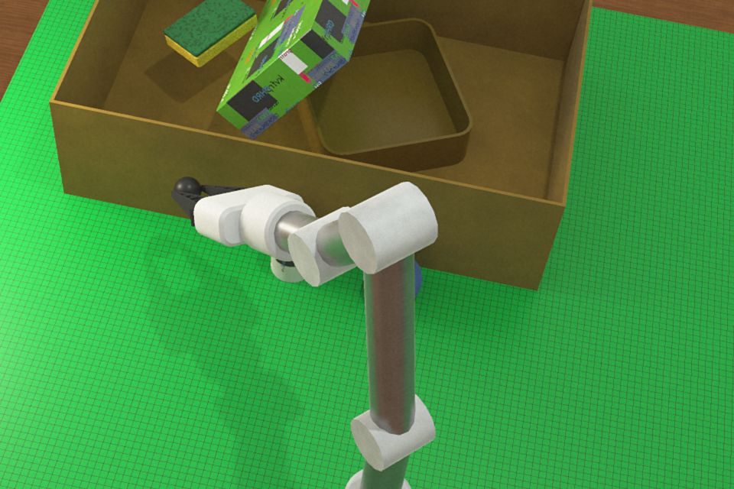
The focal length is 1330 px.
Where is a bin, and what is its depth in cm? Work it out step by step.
Pixel: (391, 102)
Opposite edges: (304, 129), (455, 79)
Size in pixels = √((455 - 304)² + (129 - 79)²) = 159 px
True size ≈ 21.1 cm
Distance from the camera = focal length × true size / size in pixels = 1330 × 21.1 / 159 = 176.5 cm
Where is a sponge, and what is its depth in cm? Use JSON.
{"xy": [210, 29], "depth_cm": 167.4}
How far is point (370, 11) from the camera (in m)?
1.853
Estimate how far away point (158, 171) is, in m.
1.581
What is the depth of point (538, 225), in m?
1.525
